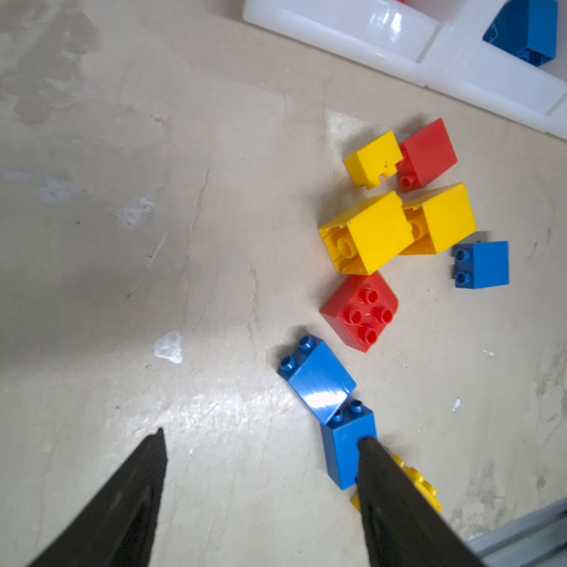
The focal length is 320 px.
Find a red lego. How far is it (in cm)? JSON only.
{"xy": [358, 312], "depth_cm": 19.1}
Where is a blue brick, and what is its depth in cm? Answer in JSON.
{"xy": [352, 424], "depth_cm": 19.9}
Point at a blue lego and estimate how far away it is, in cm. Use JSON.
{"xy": [314, 373], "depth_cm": 18.8}
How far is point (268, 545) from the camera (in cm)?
19.8
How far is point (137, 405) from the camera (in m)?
0.170
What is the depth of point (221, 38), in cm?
18.0
